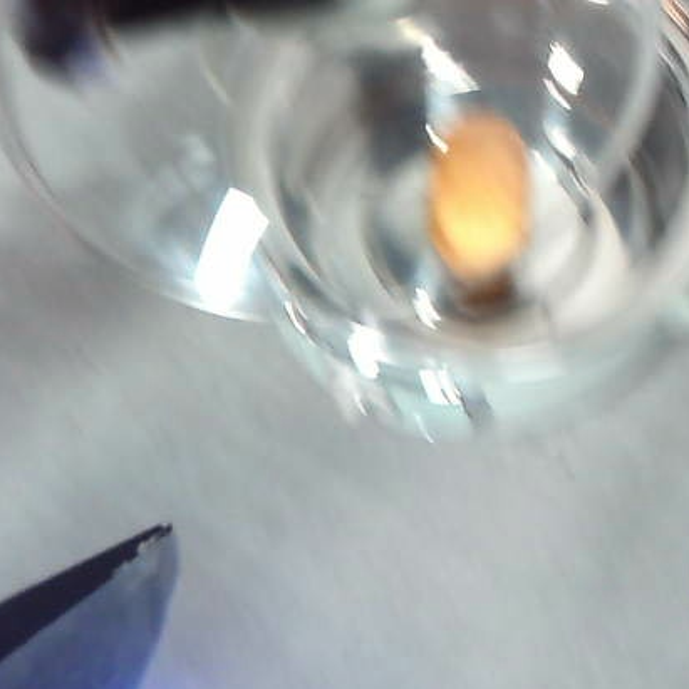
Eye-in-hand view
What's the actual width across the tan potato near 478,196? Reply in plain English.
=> The tan potato near 478,196 measures 0.053 m across.
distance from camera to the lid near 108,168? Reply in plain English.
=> From the lens, the lid near 108,168 is about 0.501 m away.
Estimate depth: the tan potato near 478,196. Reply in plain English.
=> In camera coordinates, the tan potato near 478,196 has a depth of 0.387 m.
